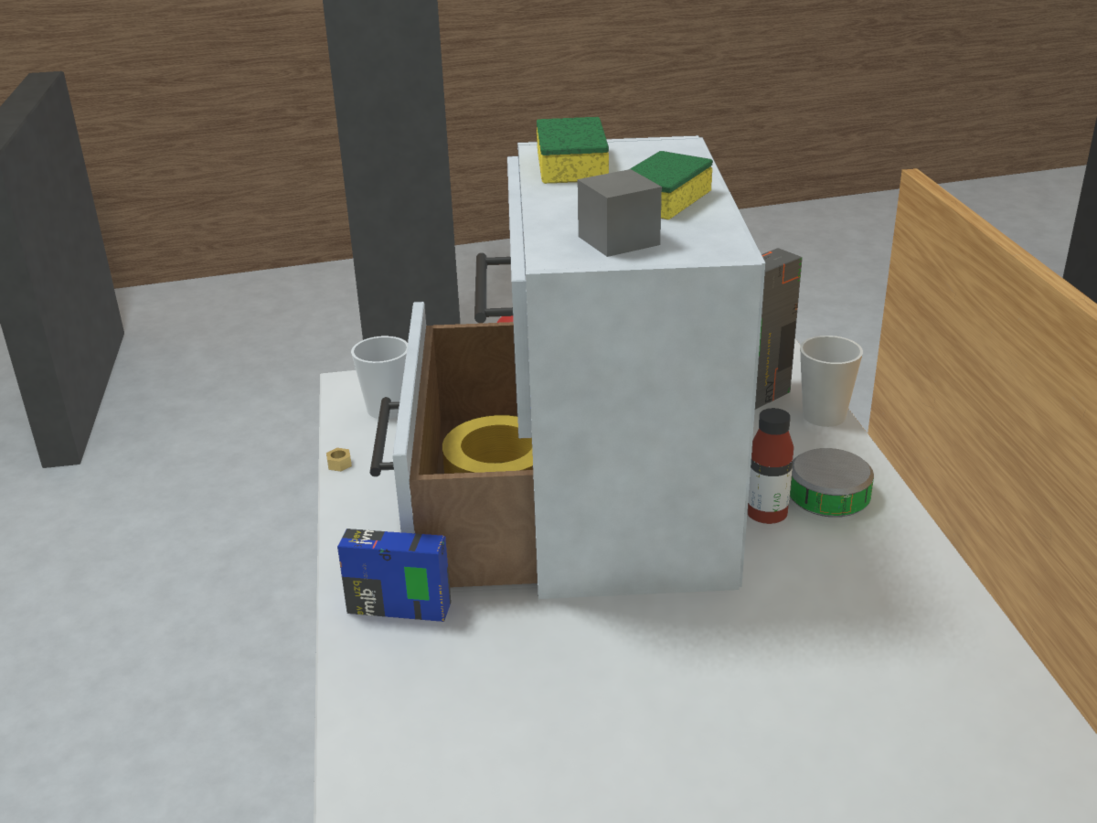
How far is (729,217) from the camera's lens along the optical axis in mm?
1029

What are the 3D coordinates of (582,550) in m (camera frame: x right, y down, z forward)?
(0.031, 0.126, 1.074)

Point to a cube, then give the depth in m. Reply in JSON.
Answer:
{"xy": [619, 212], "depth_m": 0.946}

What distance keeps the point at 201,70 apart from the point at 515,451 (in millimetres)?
2768

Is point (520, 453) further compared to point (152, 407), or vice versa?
point (152, 407)

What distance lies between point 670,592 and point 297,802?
3.789ft

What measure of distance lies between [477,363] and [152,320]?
259.5cm

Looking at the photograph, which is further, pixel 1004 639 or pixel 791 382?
pixel 791 382

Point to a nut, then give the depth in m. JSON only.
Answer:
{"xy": [338, 459], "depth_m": 1.294}

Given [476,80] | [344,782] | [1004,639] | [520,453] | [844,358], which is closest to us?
[344,782]

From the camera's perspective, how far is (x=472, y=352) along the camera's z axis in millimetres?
1322

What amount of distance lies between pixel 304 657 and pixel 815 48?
287.7cm

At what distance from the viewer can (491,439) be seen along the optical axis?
1.269 meters

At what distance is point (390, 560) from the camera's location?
3.438 feet

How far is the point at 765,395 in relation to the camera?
1.391 metres

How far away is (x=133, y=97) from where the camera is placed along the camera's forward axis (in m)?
3.589

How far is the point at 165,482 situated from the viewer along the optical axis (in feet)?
9.376

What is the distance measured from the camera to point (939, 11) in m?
4.161

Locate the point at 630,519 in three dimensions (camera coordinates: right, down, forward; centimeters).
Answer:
(7.4, 9.7, 105.9)
